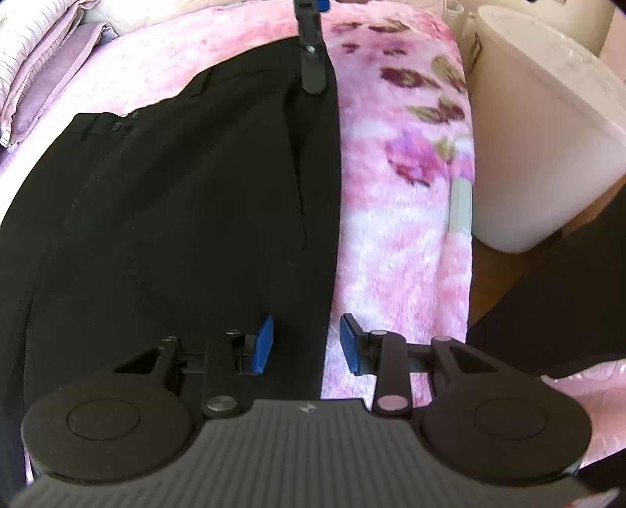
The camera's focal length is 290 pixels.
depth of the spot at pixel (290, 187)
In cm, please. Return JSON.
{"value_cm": 19.8}
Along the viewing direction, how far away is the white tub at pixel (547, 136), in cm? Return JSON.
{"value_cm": 38.4}
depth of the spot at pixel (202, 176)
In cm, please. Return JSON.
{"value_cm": 19.8}
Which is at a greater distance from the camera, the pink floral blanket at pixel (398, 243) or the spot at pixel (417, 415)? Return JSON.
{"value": "pink floral blanket at pixel (398, 243)"}
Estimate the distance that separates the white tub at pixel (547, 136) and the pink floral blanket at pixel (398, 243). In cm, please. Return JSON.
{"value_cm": 48.7}
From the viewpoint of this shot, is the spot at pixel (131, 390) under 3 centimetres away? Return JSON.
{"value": false}
